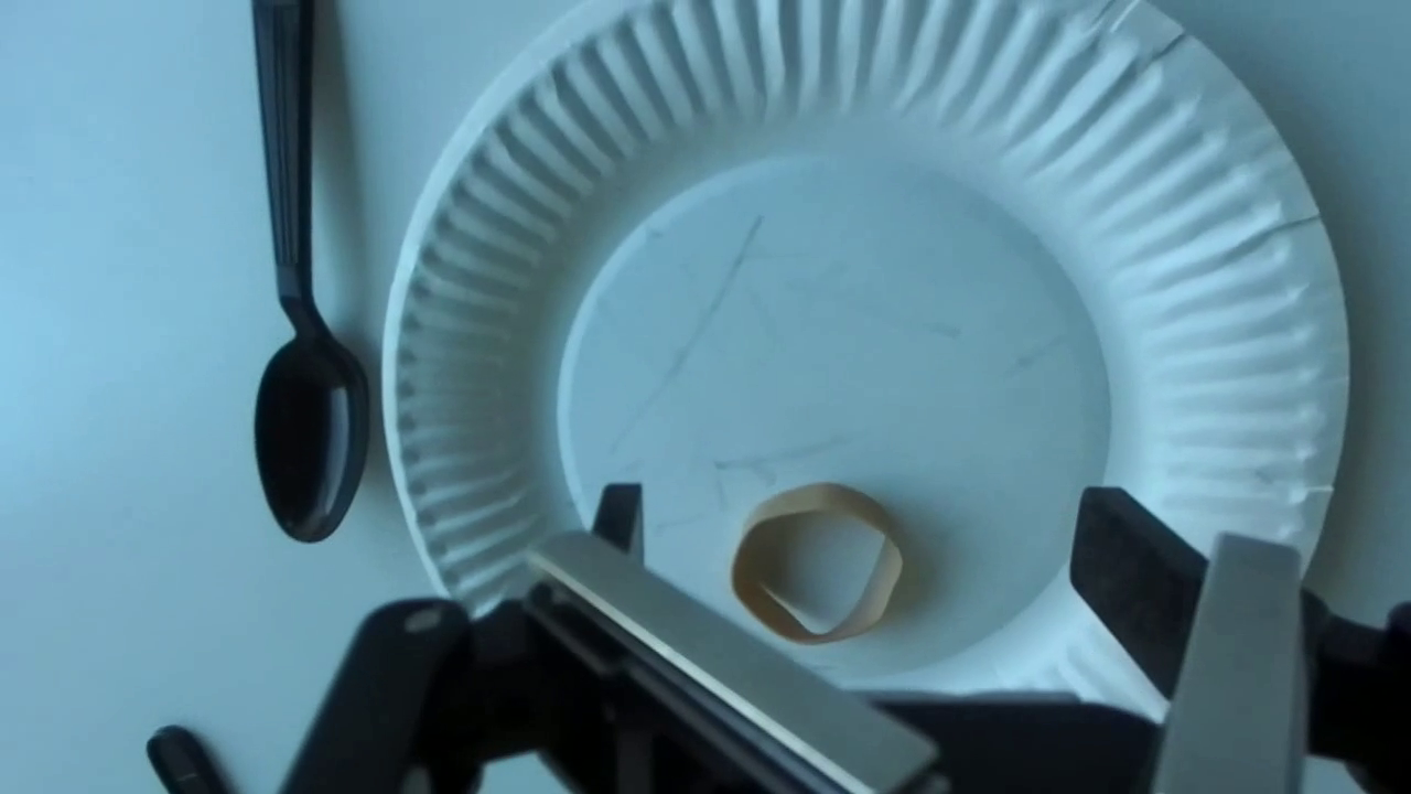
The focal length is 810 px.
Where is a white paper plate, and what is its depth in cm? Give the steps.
Pixel: (889, 246)
Edge pixels: (394, 291), (1347, 375)
Span in the image = √((1347 - 394)² + (375 - 291)²) = 957 px
Real span ≈ 22.1 cm
Depth = focal length × real span / span in the image = 810 × 22.1 / 957 = 18.7 cm
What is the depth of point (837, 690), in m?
0.086
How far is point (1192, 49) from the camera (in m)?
0.161
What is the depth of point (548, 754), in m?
0.113
